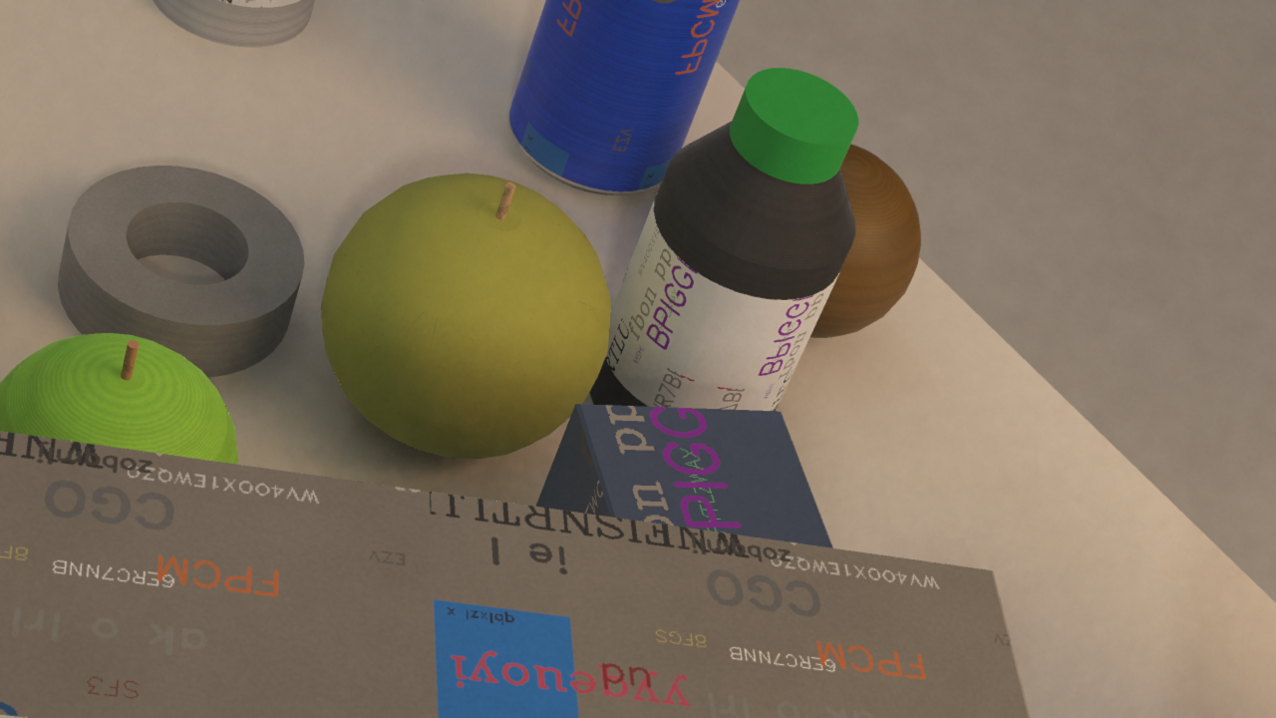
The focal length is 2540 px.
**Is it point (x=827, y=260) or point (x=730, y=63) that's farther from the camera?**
point (x=730, y=63)

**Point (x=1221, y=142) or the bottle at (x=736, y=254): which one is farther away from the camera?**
point (x=1221, y=142)

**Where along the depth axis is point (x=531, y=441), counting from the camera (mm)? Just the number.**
642

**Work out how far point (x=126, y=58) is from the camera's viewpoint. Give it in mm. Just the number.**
740

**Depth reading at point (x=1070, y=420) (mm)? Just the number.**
747

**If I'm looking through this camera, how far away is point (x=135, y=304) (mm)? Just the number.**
639

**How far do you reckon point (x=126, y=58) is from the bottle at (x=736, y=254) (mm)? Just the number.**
212

